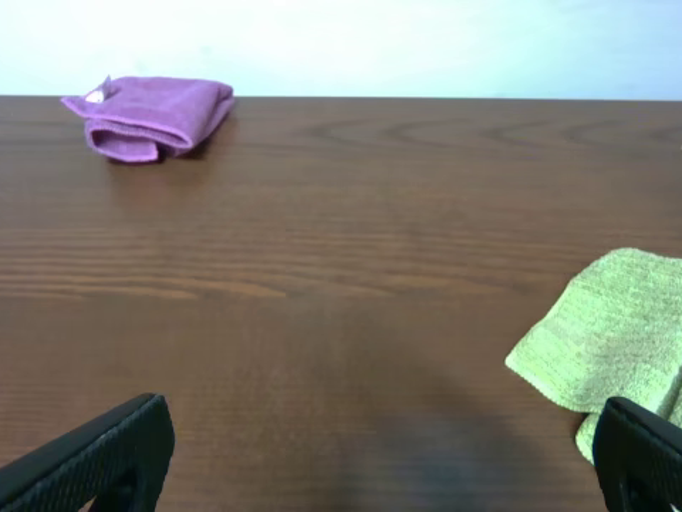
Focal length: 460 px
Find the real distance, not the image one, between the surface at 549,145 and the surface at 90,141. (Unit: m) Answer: 0.461 m
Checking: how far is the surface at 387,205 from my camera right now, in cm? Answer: 40.7 cm
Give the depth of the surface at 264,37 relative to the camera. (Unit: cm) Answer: 57.9 cm
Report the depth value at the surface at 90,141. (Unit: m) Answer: 0.446 m
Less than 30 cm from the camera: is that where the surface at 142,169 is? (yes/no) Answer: No
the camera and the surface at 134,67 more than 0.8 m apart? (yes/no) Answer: No
